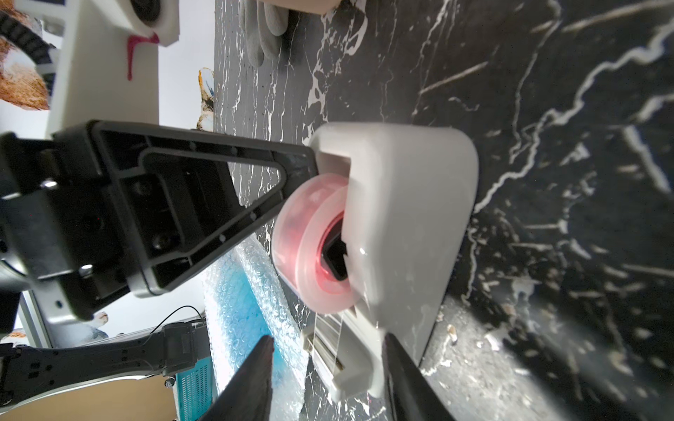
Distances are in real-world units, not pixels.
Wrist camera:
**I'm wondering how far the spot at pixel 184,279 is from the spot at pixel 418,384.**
Around 8.7 cm.

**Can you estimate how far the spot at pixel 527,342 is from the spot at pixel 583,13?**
Around 9.6 cm.

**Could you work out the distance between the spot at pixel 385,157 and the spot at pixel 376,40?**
Around 9.8 cm.

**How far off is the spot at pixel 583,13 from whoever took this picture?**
Around 6.7 cm.

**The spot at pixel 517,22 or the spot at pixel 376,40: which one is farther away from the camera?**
The spot at pixel 376,40.

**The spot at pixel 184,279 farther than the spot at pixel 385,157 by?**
Around 2.1 cm.

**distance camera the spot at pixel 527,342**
Around 8.1 cm.

